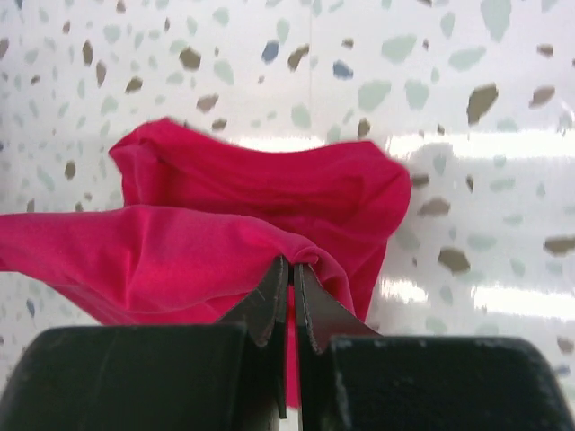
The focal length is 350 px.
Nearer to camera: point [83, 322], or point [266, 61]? Point [266, 61]
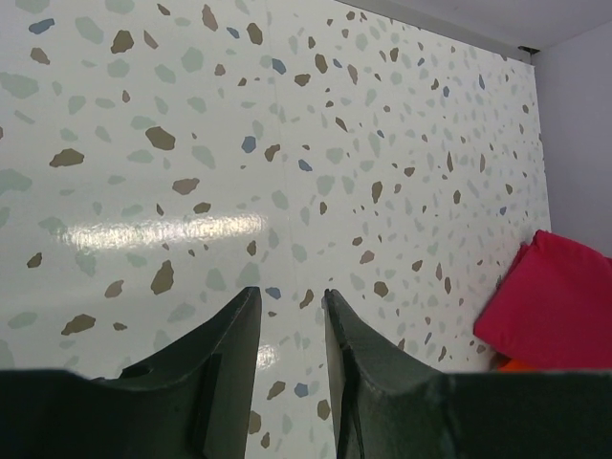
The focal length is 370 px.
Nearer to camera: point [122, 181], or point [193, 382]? Point [193, 382]
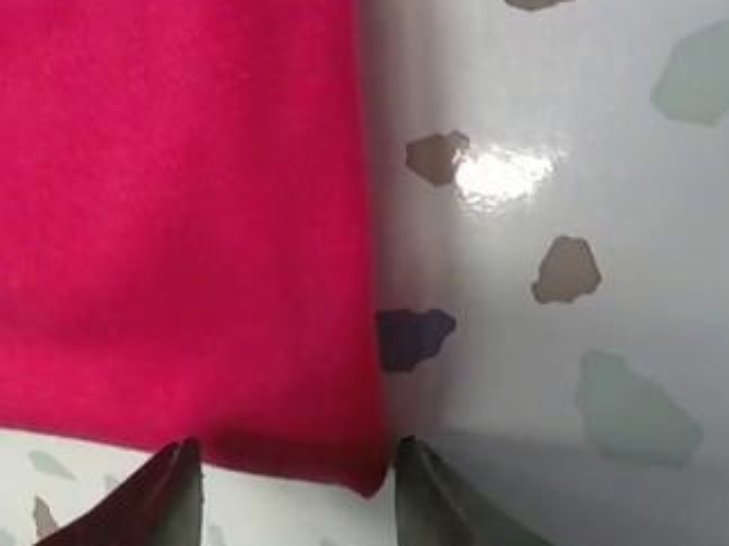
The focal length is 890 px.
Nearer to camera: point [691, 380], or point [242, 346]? Point [691, 380]
